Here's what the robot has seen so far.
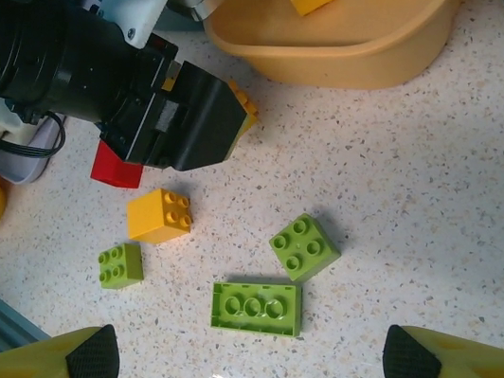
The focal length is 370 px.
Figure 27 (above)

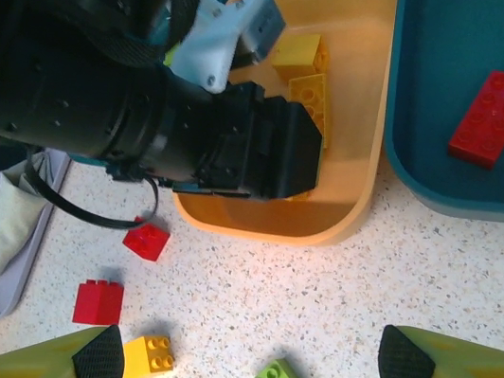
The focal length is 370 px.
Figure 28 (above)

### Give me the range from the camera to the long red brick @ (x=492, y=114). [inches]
About 10.3 inches.

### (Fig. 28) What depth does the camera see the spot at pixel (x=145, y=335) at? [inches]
About 13.7 inches.

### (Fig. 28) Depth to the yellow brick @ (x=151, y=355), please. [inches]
About 12.1 inches.

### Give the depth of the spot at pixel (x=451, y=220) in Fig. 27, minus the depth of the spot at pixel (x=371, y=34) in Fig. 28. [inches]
-5.4 inches.

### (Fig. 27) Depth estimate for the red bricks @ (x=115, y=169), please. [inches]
About 12.8 inches.

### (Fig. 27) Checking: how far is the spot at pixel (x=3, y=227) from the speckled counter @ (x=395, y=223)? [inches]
About 18.1 inches.

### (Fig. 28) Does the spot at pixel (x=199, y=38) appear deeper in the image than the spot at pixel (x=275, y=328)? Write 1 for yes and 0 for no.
0

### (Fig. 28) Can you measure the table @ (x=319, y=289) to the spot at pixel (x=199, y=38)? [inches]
About 8.0 inches.

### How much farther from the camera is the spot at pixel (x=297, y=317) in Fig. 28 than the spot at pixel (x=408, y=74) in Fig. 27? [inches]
2.5 inches.

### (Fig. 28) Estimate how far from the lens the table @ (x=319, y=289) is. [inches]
About 11.6 inches.

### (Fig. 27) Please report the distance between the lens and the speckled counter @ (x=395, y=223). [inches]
About 8.9 inches.

